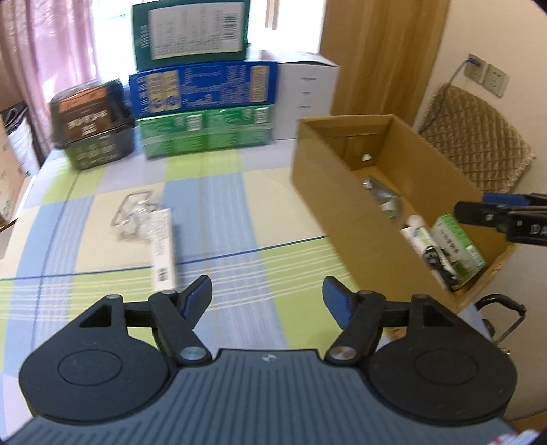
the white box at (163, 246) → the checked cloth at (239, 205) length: 5.6 inches
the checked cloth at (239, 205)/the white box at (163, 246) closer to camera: The white box
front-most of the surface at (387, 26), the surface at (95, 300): The surface at (95, 300)
